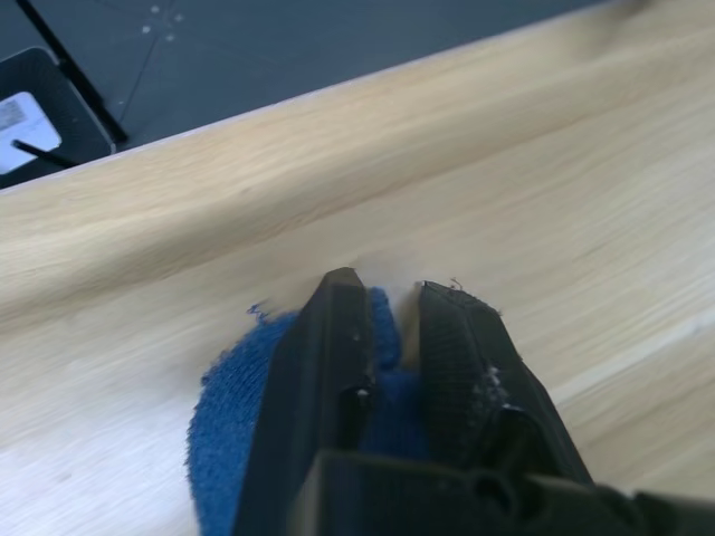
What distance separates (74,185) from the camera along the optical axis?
0.340ft

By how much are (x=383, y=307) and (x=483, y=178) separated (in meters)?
0.047

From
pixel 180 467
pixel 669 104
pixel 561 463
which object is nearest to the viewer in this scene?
pixel 561 463

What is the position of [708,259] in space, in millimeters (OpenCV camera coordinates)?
(100, -4, 123)

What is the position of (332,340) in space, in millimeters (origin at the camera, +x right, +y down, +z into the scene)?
(-4, 11, 70)

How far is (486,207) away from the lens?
11.9 cm

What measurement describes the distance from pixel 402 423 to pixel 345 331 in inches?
1.19

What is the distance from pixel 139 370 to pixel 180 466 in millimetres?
23

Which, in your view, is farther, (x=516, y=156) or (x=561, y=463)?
(x=516, y=156)

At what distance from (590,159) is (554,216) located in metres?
0.022

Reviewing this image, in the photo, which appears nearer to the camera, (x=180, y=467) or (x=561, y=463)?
(x=561, y=463)

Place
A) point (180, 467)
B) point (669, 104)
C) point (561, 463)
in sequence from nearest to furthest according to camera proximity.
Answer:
point (561, 463) < point (180, 467) < point (669, 104)

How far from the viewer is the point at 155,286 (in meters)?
0.103

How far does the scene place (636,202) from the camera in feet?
0.407

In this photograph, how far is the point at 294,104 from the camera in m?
0.118

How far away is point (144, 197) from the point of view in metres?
0.105

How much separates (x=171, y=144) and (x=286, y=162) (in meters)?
0.028

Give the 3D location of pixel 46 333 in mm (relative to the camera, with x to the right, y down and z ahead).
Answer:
(-70, 14, 100)

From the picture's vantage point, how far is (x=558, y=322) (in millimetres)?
115

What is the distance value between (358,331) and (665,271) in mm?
99

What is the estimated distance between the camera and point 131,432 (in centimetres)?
9.6

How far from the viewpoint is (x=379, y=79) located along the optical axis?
0.402 feet

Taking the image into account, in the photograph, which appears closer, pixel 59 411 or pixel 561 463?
pixel 561 463
